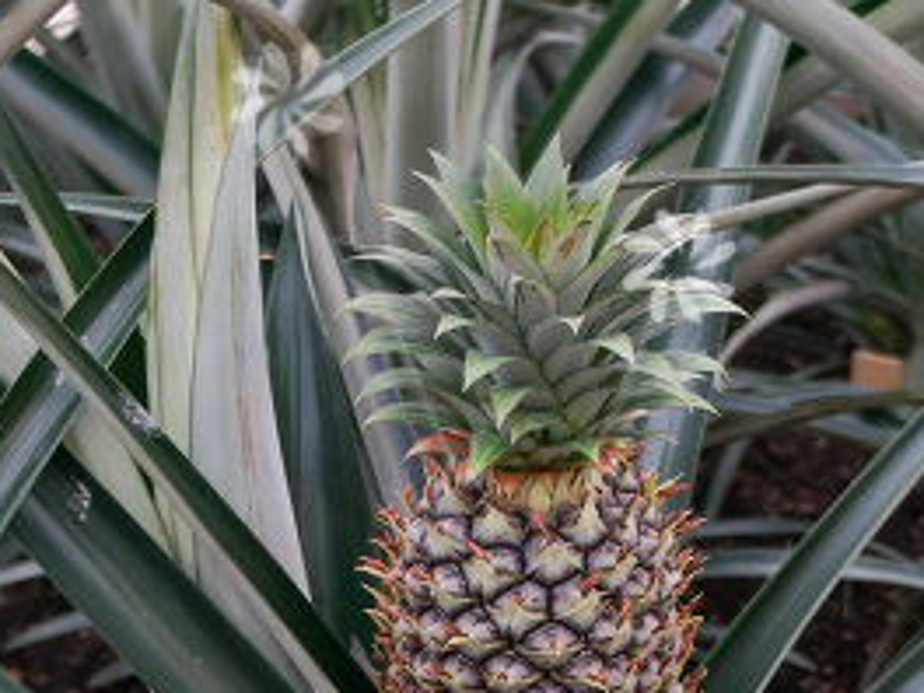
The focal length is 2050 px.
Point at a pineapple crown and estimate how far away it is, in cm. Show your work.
Position in the image: (533, 320)
Endpoints: (351, 351), (729, 302)
Size in pixels = sqrt((729 - 351)^2 + (351 - 302)^2) = 381 px
Actual size ≈ 14.1 cm
Depth = focal length * actual size / size in pixels = 2050 * 14.1 / 381 = 75.9 cm
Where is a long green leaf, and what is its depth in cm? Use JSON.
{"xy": [904, 467], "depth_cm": 83.1}
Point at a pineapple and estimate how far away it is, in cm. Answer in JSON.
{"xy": [537, 512], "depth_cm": 77.0}
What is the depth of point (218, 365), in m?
0.778
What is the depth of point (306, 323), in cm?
88.9
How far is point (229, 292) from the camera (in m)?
0.767
